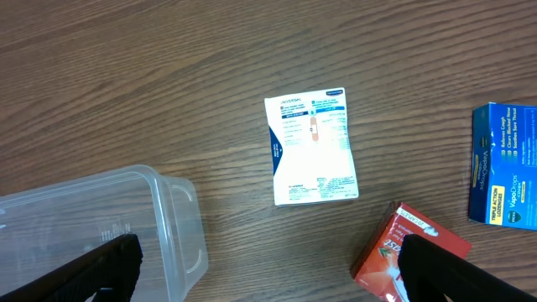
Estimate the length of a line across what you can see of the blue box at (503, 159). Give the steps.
Physical size ≈ 11.1 cm
Opposite edges: (503, 104), (503, 225)
Size in the image = 225 − 104 = 121 px
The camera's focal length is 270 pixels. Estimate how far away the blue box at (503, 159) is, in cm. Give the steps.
Distance from the camera = focal length × physical size ÷ size in the image = 270 × 11.1 ÷ 121 = 24.8 cm
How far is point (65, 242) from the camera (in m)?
0.34
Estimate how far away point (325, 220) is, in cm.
29.2
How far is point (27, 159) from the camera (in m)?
0.36
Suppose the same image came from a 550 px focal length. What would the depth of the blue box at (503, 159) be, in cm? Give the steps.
Distance from the camera = focal length × physical size ÷ size in the image = 550 × 11.1 ÷ 121 = 50.5 cm
